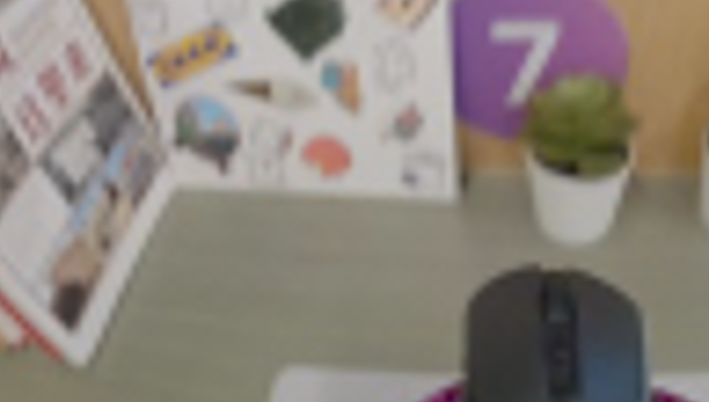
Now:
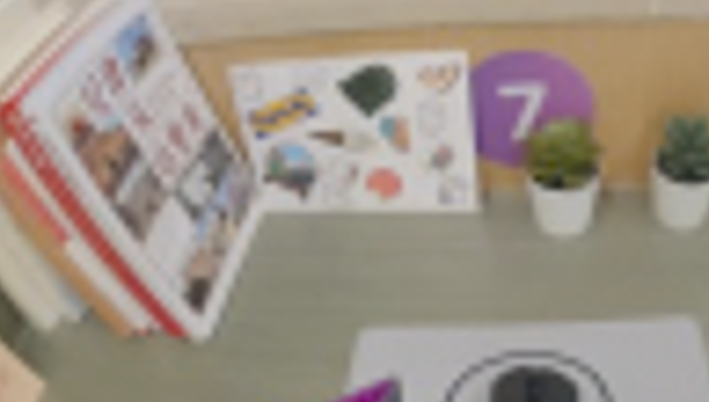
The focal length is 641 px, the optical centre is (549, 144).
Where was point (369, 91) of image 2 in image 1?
[306, 25]
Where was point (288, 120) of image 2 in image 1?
[200, 64]
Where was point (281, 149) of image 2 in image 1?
[192, 105]
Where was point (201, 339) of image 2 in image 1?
[79, 364]
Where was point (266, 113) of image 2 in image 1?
[172, 54]
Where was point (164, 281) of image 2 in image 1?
[21, 286]
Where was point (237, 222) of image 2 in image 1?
[135, 203]
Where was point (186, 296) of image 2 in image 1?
[52, 306]
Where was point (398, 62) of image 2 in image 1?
out of view
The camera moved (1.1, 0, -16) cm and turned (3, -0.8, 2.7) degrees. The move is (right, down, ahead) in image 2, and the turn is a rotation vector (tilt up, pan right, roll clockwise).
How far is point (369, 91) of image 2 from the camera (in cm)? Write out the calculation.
In image 1: (306, 25)
Lens distortion: too large to triangulate
Depth ≈ 50.5 cm
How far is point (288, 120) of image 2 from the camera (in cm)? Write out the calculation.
In image 1: (200, 64)
Lens distortion: too large to triangulate
Depth ≈ 51.6 cm
